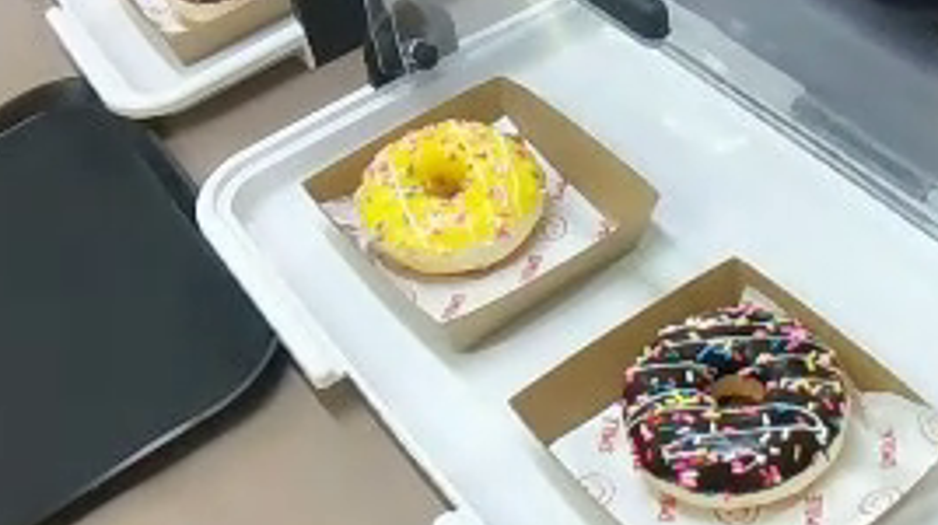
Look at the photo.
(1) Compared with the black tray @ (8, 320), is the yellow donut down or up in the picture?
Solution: up
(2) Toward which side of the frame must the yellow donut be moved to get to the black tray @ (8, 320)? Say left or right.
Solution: left
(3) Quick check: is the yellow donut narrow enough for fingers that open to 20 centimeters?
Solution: yep
